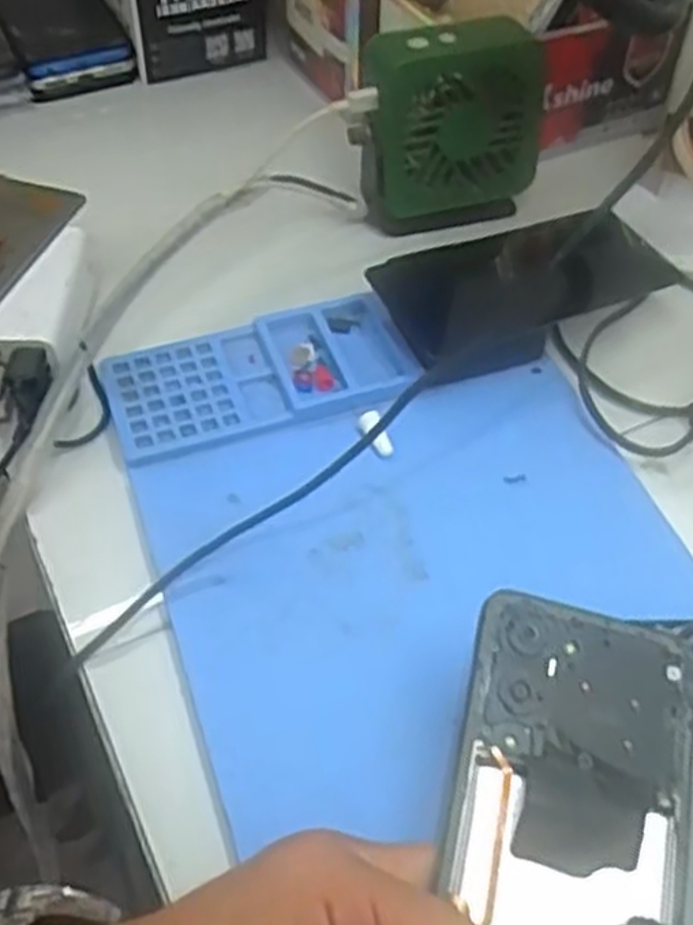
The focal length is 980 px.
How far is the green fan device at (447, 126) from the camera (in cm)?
56.0
